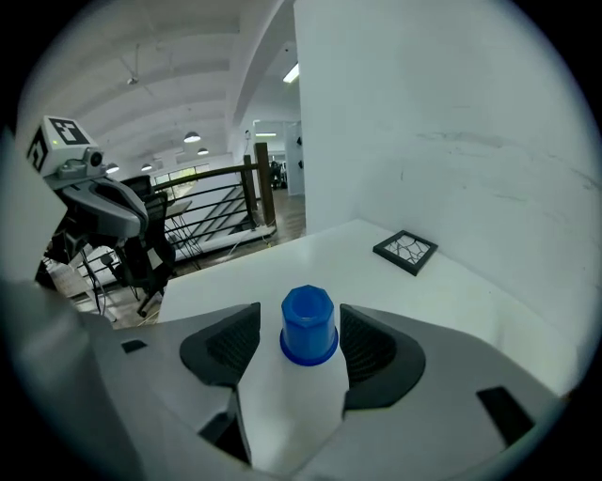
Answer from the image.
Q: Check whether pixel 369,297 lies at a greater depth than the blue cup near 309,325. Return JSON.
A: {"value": true}
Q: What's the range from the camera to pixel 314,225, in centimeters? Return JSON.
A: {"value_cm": 81.4}
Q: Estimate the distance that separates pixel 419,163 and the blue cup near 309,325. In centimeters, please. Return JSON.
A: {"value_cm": 42.6}
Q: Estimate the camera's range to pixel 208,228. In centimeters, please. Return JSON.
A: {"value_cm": 201.6}
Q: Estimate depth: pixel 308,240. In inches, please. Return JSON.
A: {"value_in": 15.4}
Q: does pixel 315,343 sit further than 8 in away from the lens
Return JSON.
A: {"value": false}
